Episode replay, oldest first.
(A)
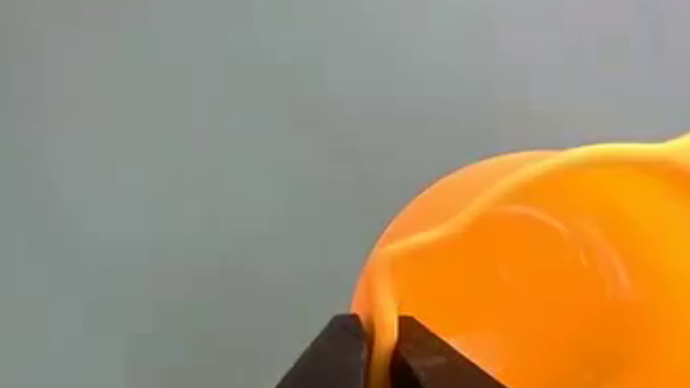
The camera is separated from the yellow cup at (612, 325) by 0.135 metres.
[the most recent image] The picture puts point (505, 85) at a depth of 0.245 metres.
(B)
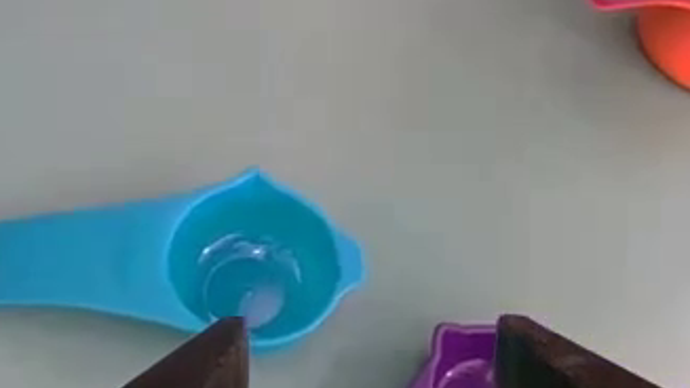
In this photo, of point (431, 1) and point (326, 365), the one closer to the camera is point (326, 365).
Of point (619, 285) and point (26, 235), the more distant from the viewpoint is point (619, 285).
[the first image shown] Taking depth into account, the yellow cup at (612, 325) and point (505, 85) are 0.127 metres apart.
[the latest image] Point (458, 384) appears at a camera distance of 0.255 metres.
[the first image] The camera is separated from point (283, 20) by 0.253 metres.
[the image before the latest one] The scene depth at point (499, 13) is 0.251 metres.
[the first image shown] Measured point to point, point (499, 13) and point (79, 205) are 0.163 metres apart.
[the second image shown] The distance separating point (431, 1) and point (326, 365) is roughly 0.212 metres.
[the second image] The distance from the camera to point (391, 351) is 0.262 metres.
